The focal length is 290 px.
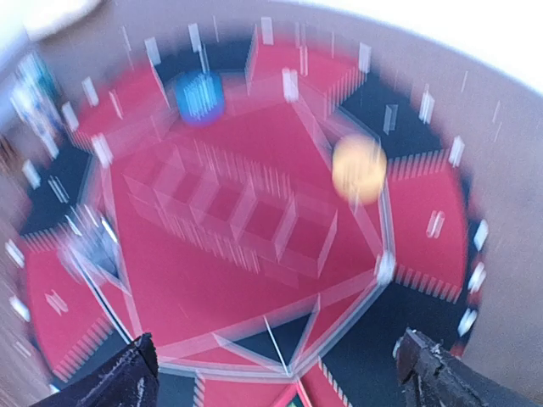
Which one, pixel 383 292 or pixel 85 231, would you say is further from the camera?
pixel 85 231

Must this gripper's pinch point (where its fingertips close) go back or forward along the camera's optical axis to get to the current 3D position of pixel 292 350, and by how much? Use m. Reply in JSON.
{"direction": "forward", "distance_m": 0.105}

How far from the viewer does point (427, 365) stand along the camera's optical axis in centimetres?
7.2

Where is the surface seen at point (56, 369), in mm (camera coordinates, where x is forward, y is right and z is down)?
(180, -202, 155)

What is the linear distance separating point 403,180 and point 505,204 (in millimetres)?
131

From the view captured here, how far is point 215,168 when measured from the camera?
0.257 meters

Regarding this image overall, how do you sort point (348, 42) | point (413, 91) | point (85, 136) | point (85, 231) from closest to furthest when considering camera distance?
1. point (85, 231)
2. point (85, 136)
3. point (413, 91)
4. point (348, 42)

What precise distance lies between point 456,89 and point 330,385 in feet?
1.207

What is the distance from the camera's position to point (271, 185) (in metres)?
0.250

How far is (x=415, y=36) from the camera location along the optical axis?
351 mm

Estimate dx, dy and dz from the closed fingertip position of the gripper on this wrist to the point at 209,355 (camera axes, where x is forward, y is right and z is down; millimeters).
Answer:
(103, -52, 63)

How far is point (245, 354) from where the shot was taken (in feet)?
0.642

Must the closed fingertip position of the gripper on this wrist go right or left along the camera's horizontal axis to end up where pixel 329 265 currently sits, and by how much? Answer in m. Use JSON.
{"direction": "right", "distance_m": 0.041}

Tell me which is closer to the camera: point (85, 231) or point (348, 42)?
point (85, 231)

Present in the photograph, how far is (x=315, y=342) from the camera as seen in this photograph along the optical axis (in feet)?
0.653

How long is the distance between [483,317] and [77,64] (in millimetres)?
602

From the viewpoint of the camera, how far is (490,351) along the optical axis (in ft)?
0.614

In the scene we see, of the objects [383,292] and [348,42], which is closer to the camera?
[383,292]

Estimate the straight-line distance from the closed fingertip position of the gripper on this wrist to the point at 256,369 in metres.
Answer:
0.123

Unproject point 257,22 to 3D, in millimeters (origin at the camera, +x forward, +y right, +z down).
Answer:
(353, -26, -252)

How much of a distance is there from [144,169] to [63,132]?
0.147 metres

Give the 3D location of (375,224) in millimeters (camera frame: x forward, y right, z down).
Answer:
(235, 85, 20)

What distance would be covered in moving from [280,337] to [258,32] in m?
0.357

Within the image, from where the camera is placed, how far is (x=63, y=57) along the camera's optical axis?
1.149 ft

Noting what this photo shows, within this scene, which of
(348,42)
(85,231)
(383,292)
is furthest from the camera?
(348,42)

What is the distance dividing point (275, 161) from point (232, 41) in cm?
19.5

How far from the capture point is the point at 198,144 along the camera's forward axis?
0.267m
